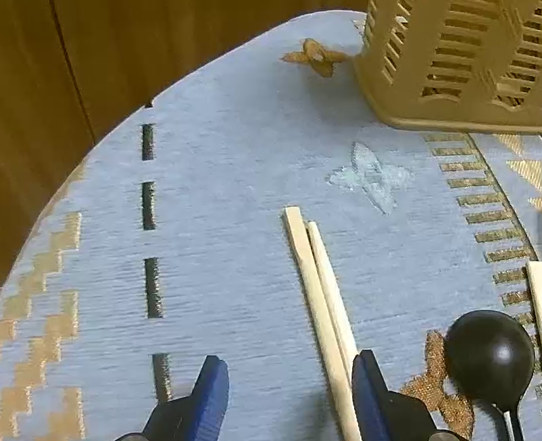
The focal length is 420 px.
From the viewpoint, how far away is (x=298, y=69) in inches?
9.51

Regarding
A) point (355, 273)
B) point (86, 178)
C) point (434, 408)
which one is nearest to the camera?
point (434, 408)

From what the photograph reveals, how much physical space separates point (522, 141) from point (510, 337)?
0.444 ft

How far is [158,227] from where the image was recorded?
0.578ft

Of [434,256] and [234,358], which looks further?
[434,256]

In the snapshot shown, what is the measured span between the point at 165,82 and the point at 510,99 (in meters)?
0.315

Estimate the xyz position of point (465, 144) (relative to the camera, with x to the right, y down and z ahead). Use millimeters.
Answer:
(107, -44, 210)

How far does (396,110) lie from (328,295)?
11.1cm

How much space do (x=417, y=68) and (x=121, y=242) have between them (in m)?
0.160

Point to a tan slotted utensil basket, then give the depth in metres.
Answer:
(507,25), 0.159 metres

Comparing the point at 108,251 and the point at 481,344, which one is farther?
the point at 108,251

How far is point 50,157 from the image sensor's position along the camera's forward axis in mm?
420

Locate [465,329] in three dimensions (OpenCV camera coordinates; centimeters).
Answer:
(7.6, 4.1, 14.7)

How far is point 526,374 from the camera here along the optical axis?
0.132 meters

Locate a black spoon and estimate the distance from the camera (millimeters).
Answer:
[489, 356], 136 millimeters

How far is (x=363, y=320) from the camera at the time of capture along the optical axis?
0.503 ft

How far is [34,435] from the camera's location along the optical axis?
124 millimetres

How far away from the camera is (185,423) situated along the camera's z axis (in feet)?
0.275

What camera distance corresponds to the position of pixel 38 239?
0.566ft
